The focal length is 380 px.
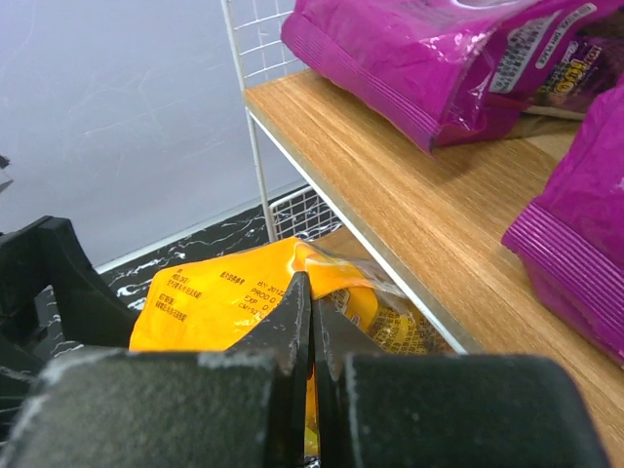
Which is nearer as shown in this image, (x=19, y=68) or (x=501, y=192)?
(x=501, y=192)

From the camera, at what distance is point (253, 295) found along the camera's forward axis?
0.16 m

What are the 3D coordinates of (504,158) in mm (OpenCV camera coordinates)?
(84, -36, 170)

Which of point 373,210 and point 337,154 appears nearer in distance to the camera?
point 373,210

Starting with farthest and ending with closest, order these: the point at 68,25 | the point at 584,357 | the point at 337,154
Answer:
the point at 68,25, the point at 337,154, the point at 584,357

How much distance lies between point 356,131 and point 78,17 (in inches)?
18.54

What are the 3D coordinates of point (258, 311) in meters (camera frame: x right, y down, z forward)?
(-0.023, 0.029, 0.154)

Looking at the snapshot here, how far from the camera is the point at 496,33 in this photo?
119 mm

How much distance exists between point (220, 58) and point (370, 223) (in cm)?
53.4

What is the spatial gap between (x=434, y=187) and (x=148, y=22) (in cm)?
51.2

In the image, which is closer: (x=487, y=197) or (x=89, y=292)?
(x=487, y=197)

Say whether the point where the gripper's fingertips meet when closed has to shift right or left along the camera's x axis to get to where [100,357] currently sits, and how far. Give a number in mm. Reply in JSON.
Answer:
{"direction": "left", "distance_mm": 18}

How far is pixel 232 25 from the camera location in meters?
0.19

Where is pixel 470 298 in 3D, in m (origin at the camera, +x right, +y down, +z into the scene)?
(0.052, 0.020, 0.128)

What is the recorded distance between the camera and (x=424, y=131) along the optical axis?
13.3 centimetres

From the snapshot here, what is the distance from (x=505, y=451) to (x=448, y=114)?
0.12 metres

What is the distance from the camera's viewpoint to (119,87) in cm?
53.9

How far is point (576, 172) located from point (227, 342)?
5.01 inches

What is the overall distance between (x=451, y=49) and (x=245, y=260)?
11.7cm

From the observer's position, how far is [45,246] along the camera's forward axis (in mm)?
268

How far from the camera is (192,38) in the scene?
1.780ft

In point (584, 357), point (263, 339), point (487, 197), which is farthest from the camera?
point (487, 197)

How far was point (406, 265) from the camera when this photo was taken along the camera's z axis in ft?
0.45

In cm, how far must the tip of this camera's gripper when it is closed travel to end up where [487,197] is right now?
8.1

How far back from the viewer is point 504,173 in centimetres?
16.4

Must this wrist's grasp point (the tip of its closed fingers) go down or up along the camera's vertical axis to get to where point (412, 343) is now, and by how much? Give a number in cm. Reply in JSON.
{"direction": "down", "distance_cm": 1.9}

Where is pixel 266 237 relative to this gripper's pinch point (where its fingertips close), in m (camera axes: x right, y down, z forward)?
(-0.087, -0.021, 0.539)
